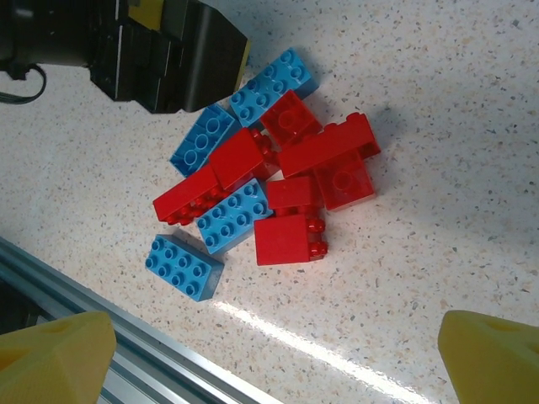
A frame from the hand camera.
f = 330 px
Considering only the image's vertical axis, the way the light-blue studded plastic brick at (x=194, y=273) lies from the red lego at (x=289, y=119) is down.
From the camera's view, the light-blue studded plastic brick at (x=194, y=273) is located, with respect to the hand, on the left.
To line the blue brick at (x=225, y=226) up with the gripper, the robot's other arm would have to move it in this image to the right.
